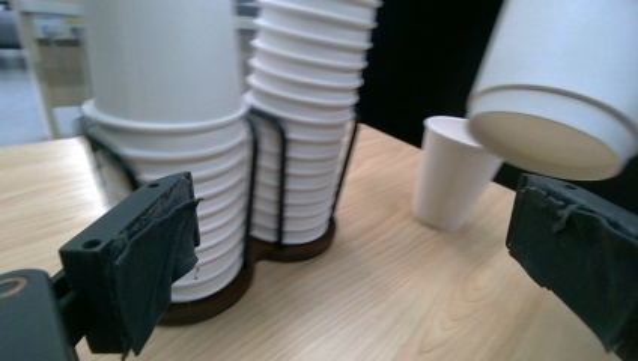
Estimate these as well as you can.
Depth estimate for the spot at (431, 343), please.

Around 0.237 metres

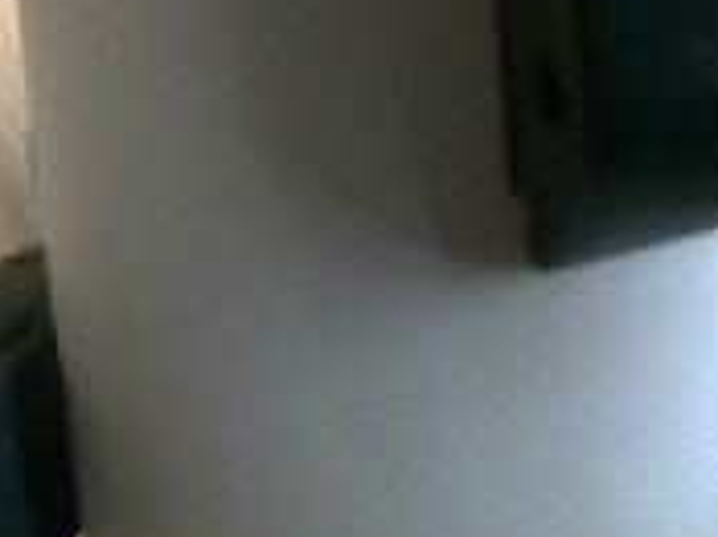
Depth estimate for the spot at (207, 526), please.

Around 0.063 metres

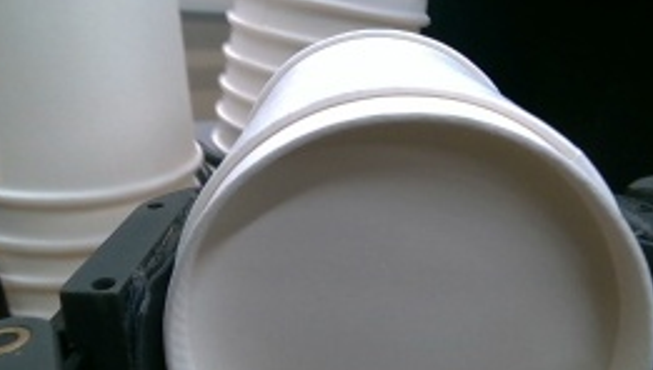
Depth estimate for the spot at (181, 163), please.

Around 0.191 metres

